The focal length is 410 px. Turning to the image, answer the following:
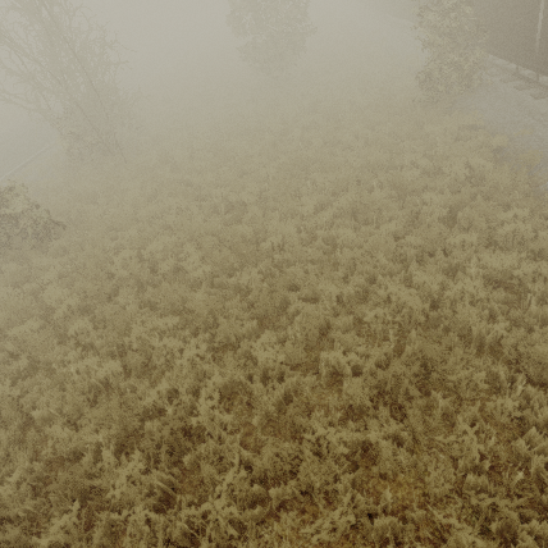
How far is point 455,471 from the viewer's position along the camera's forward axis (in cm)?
534

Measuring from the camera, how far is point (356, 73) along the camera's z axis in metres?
19.7

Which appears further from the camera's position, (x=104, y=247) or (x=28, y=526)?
(x=104, y=247)

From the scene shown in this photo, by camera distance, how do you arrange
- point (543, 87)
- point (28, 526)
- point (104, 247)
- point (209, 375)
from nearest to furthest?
point (28, 526) → point (209, 375) → point (104, 247) → point (543, 87)

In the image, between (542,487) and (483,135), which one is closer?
(542,487)

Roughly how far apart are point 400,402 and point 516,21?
11262mm

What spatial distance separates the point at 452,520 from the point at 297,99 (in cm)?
1668

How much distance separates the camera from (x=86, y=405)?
6946mm

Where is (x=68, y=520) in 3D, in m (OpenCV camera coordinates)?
(-2.50, 2.93, 5.12)

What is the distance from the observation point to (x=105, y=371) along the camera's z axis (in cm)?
733

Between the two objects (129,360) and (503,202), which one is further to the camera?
(503,202)

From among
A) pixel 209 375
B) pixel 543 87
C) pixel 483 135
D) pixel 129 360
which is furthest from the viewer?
pixel 543 87

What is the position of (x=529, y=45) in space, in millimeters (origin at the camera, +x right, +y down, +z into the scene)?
(6828, -6197, 11118)

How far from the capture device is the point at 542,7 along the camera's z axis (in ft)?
51.9

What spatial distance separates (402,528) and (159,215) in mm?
9352

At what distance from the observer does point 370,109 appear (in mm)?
14911

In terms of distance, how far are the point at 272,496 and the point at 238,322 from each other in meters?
2.90

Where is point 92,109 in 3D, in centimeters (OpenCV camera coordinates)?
(-713, -646, 1476)

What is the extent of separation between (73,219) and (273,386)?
9.39 m

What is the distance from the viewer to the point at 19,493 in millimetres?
5733

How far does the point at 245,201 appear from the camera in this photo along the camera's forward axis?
10974mm

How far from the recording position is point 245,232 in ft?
31.5

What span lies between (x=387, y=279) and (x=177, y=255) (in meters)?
5.12
